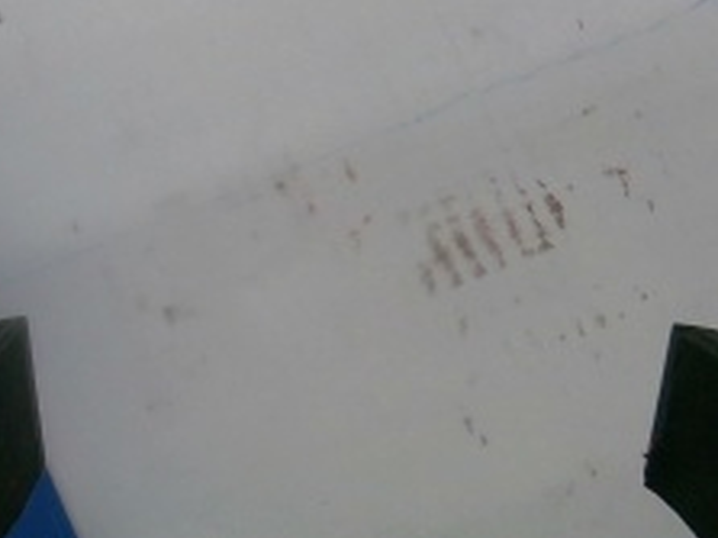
1. What is the direct line distance between the surface at (x=297, y=56) and the surface at (x=297, y=423)?
Straight line: 16.6 cm.
2. What's the range from the camera to the surface at (x=635, y=124)?
Roughly 33.8 cm.
3. Estimate the distance from the camera to the surface at (x=297, y=56).
32.0 cm or so.
4. Estimate the distance from the camera to the surface at (x=426, y=333).
About 32.1 cm from the camera.
5. how far the surface at (x=133, y=146) from the surface at (x=458, y=488)
It's about 21.3 cm.
6. What distance is the surface at (x=661, y=185) from the camera at?
About 33.8 cm.
